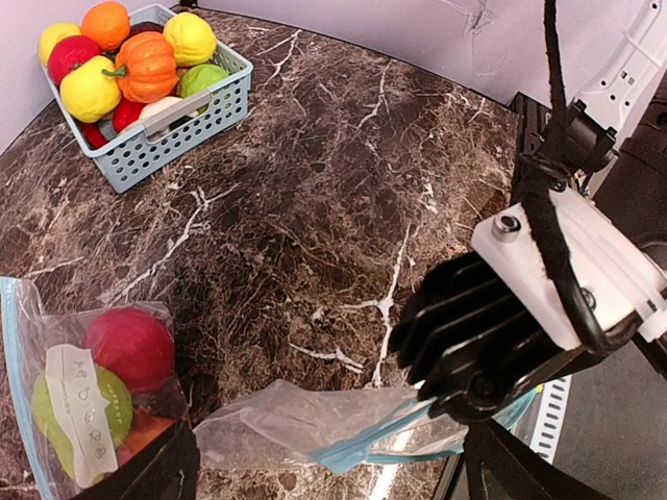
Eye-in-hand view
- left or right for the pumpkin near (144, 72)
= left
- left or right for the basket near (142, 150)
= left
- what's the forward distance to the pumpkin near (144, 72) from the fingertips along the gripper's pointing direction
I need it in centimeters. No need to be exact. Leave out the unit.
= 28
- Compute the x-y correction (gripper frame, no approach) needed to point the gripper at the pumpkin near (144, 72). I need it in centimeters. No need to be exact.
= 18 left, then 13 up
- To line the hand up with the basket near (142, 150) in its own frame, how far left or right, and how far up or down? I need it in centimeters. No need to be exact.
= 20 left, then 5 up
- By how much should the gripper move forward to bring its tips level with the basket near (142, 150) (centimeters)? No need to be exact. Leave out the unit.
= 29
